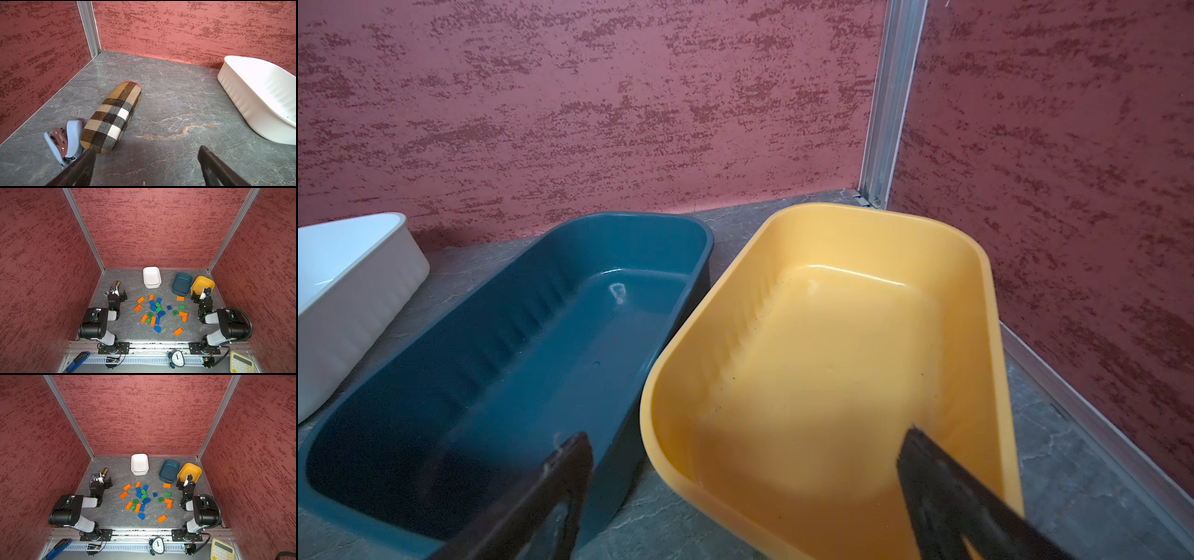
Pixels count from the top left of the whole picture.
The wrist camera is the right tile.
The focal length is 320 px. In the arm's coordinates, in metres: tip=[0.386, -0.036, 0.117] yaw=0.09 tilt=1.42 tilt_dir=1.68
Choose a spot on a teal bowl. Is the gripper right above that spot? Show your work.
Teal bowl: at (516, 340)
Spot straight below the gripper: (748, 508)
Gap right in the picture ≈ -0.192 m
Gap up in the picture ≈ 0.136 m
Picture right, in the arm's axes = (cos(yaw), sin(yaw)) = (cos(0.09), sin(0.09)) = (0.996, 0.090)
Picture up, in the arm's axes = (-sin(yaw), cos(yaw)) = (-0.090, 0.996)
Move = gap right × picture right + gap up × picture up = -0.192 × (0.996, 0.090) + 0.136 × (-0.090, 0.996) = (-0.203, 0.118) m
New position = tip + move = (0.386, -0.036) + (-0.203, 0.118) = (0.183, 0.082) m
Length of the move = √((-0.203)² + 0.118²) = 0.235 m
Lined up (within 0.02 m)? 0.235 ≥ 0.02, so no
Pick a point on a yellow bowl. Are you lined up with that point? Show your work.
Yellow bowl: at (831, 363)
Spot straight below the gripper: (748, 508)
Gap right in the picture ≈ 0.061 m
Gap up in the picture ≈ 0.105 m
Picture right, in the arm's axes = (cos(yaw), sin(yaw)) = (cos(0.09), sin(0.09)) = (0.996, 0.090)
Picture up, in the arm's axes = (-sin(yaw), cos(yaw)) = (-0.090, 0.996)
Move = gap right × picture right + gap up × picture up = 0.061 × (0.996, 0.090) + 0.105 × (-0.090, 0.996) = (0.051, 0.110) m
New position = tip + move = (0.386, -0.036) + (0.051, 0.110) = (0.437, 0.074) m
Length of the move = √(0.051² + 0.110²) = 0.121 m
Lined up (within 0.02 m)? 0.121 ≥ 0.02, so no
